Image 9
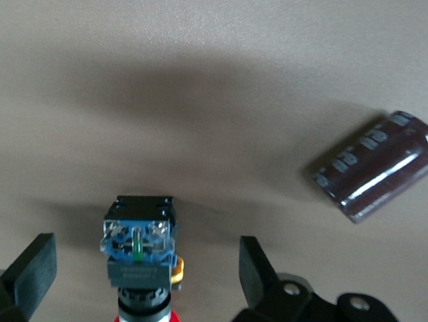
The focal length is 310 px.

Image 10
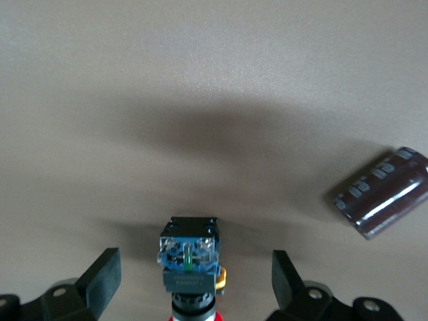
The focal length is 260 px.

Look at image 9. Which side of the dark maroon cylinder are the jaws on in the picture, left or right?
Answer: Left.
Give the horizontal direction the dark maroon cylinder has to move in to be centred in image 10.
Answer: Left.
